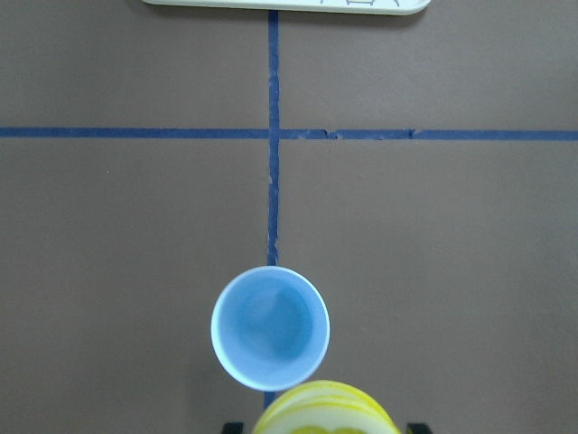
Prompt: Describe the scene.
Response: A light blue cup stands on a grey-brown surface marked with crossing blue lines. A rounded yellow and white object is at the bottom edge, between dark gripper tips. Part of a white object shows at the top.

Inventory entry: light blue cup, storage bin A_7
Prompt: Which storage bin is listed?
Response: The listed storage bin is A_7.

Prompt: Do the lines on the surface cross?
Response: Yes, they do.

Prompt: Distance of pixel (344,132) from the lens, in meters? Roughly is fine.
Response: 0.39

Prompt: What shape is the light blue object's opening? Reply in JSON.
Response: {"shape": "round"}

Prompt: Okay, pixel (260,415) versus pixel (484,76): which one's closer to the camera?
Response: pixel (260,415)

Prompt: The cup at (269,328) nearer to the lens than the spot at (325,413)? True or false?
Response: false

